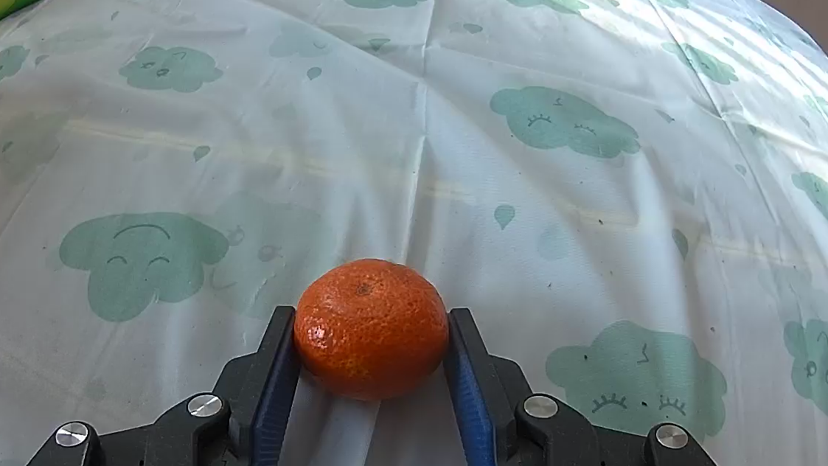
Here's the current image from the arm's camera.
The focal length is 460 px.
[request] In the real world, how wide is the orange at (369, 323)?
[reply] About 35 millimetres
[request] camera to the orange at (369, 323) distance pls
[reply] About 100 millimetres
